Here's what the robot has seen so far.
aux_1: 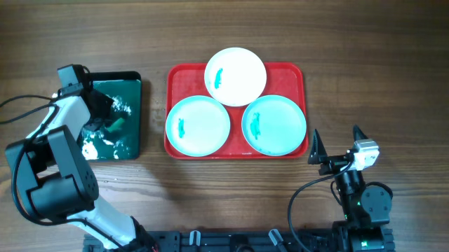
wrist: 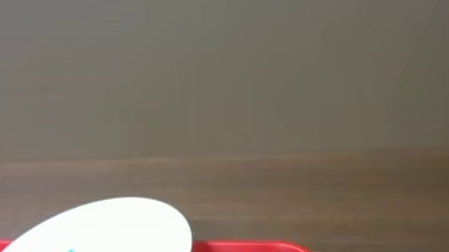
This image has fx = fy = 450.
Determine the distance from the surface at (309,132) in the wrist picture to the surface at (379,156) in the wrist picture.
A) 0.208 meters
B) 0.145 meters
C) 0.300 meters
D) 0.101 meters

D

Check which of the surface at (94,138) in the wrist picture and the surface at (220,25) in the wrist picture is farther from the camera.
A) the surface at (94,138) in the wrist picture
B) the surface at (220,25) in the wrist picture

A

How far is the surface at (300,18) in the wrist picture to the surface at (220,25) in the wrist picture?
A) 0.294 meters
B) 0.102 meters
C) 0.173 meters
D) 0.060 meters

B

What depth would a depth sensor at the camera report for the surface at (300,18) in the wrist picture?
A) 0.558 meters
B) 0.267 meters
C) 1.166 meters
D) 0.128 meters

A

